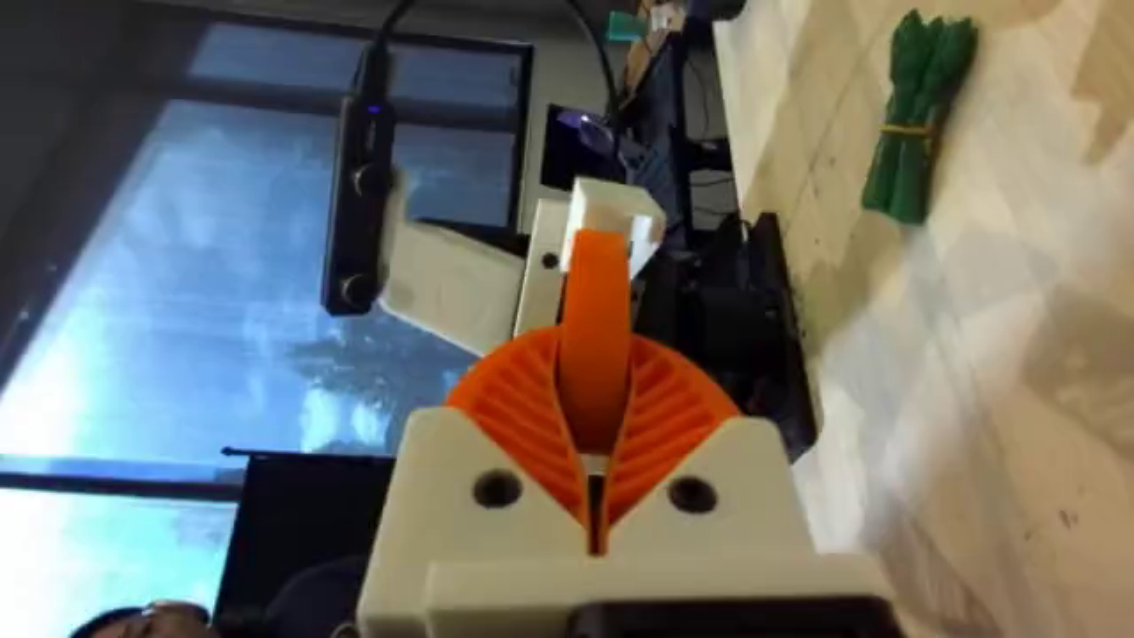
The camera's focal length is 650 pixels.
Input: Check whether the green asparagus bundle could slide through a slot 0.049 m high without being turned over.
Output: yep
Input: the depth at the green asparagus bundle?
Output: about 0.30 m
